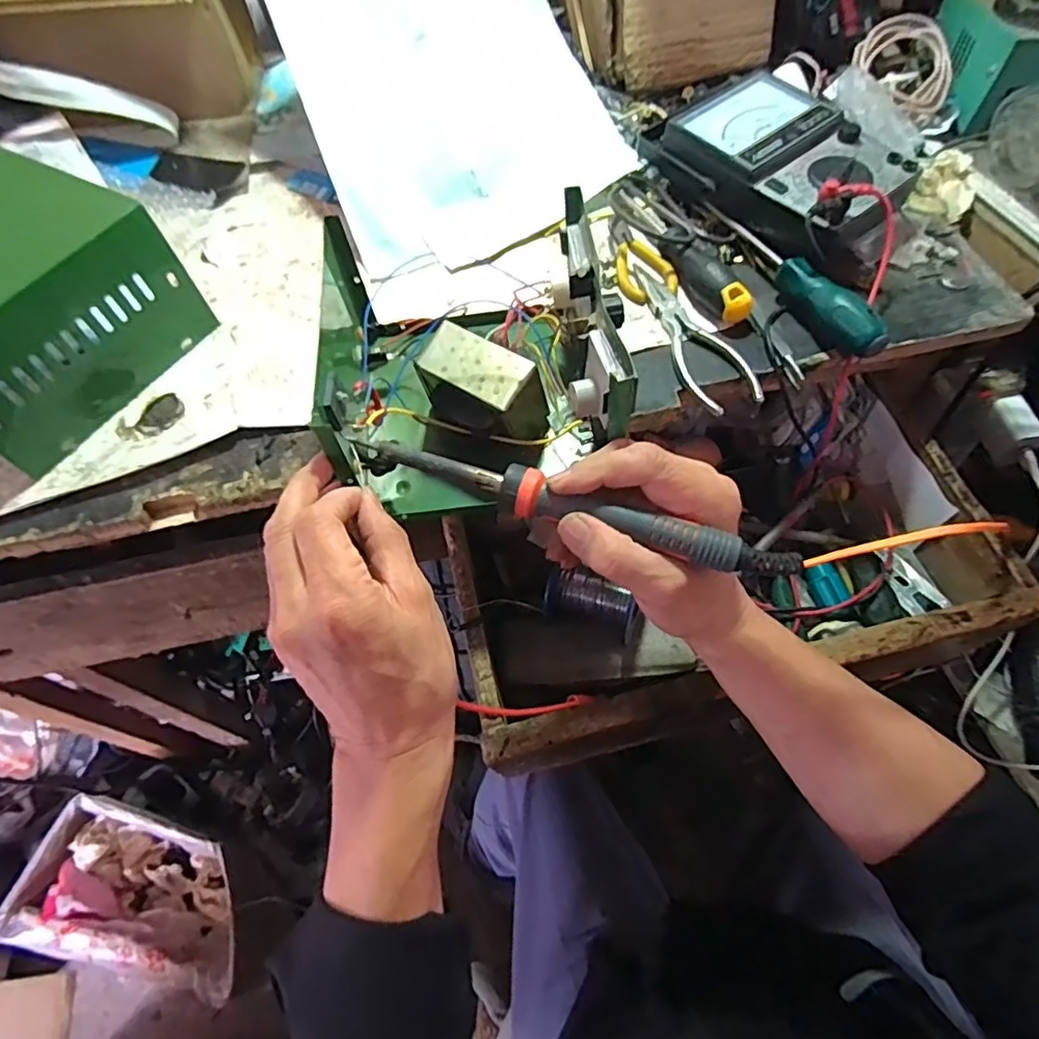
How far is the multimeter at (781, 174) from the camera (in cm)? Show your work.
Opposite edges: (639, 147), (869, 274)
Real size parallel to the image plane: about 20.7 cm
Apparent size = sqrt((869 - 639)^2 + (274 - 147)^2) = 263 px
Focal length: about 610 px
Depth = focal length * real size / apparent size = 610 * 20.7 / 263 = 48.0 cm
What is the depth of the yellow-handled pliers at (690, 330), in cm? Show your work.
Opposite edges: (627, 238), (756, 403)
Real size parallel to the image plane: about 15.5 cm
Apparent size = sqrt((756 - 627)^2 + (403 - 238)^2) = 209 px
Depth = focal length * real size / apparent size = 610 * 15.5 / 209 = 45.2 cm
